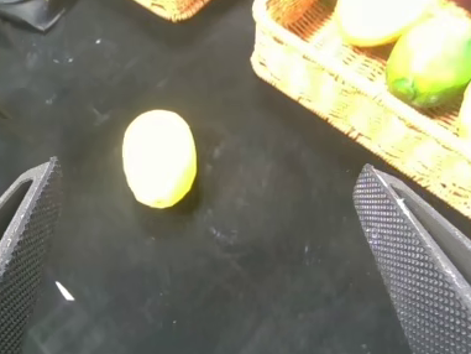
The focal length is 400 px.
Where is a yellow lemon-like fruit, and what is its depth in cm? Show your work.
Position in the image: (158, 149)
Edges: (159, 110), (159, 207)
Span in pixels = 207 - 110 = 97 px
Real span ≈ 8.3 cm
Depth = focal length · real span / span in pixels = 400 · 8.3 / 97 = 34.2 cm
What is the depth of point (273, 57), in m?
0.353
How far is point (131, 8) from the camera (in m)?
0.445
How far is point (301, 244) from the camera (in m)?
0.323
